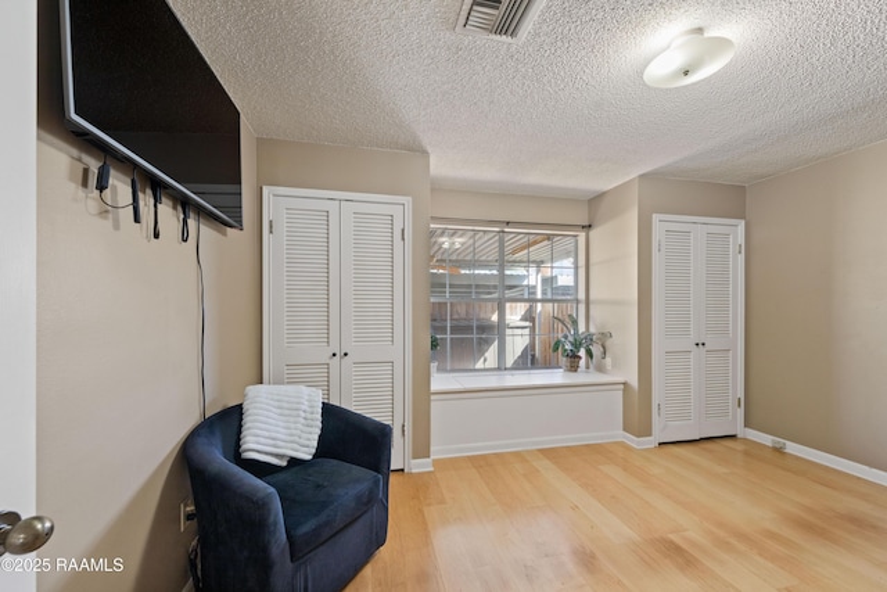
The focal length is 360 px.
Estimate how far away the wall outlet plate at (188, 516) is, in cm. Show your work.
Endpoints: (184, 500), (184, 530)
Actual size ~ 13.0 cm
Apparent size = 530 - 500 = 30 px
Depth = focal length * actual size / apparent size = 360 * 13.0 / 30 = 156.0 cm
